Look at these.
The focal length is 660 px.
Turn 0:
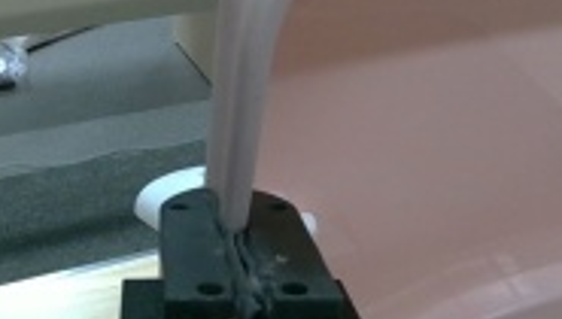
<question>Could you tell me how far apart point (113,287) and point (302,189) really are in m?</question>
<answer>0.262 m.</answer>
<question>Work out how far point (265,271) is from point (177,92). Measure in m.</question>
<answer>1.863 m.</answer>
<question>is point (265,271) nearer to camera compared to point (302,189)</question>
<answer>Yes.</answer>
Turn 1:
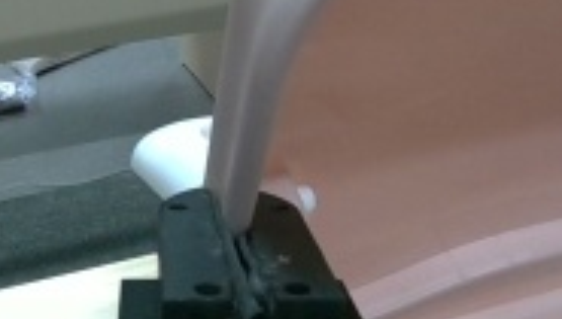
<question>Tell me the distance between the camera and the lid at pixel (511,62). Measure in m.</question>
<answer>0.188 m.</answer>
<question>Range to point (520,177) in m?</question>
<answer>0.211 m.</answer>
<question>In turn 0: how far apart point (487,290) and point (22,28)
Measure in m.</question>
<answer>1.394 m.</answer>
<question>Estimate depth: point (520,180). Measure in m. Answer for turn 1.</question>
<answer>0.212 m.</answer>
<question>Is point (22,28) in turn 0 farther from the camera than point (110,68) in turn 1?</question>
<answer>No.</answer>
